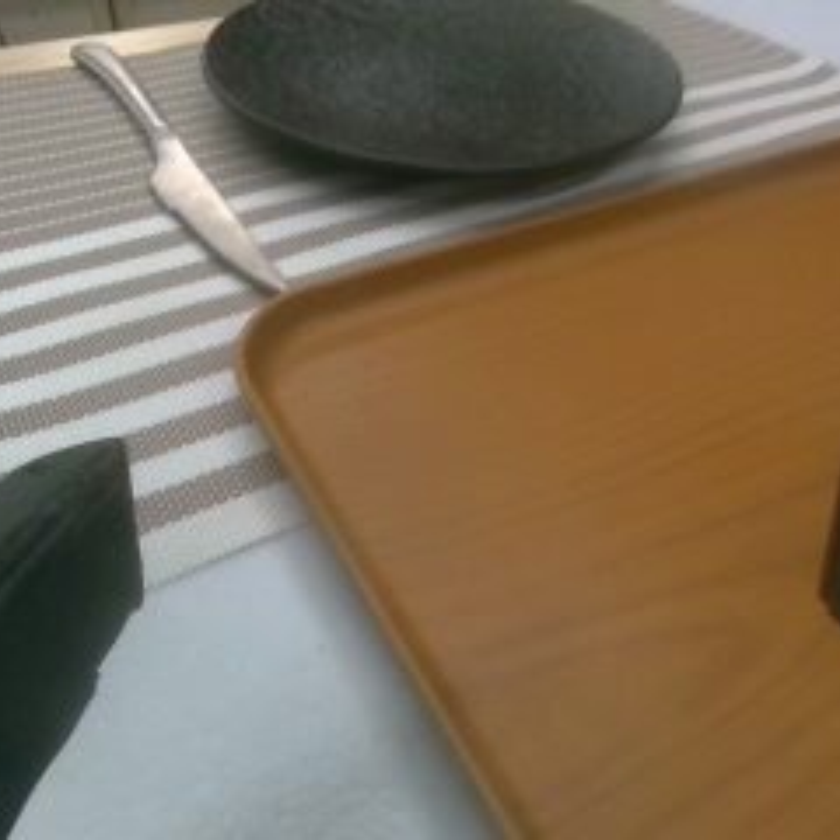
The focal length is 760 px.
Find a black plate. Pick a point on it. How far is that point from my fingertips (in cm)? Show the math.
Where the fingertips would meet: pixel (471, 470), depth: about 11.4 cm
Black plate: pixel (439, 85), depth: about 34.2 cm
Ahead = object depth - fingertip depth = 34.2 - 11.4 = 22.8 cm
Right of the fingertips: about 0.5 cm
Down from the fingertips: about -15.8 cm
Straight-line distance = sqrt(ahead^2 + right^2 + down^2) = sqrt(22.8^2 + 0.5^2 + (-15.8)^2) = 27.7 cm
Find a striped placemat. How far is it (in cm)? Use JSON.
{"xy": [78, 313], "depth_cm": 23.4}
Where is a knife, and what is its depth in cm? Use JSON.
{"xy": [187, 194], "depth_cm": 28.3}
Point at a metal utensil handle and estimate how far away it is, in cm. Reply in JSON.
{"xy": [92, 54], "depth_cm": 35.6}
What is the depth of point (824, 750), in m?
0.153
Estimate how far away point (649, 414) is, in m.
0.213
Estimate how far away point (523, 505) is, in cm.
19.0
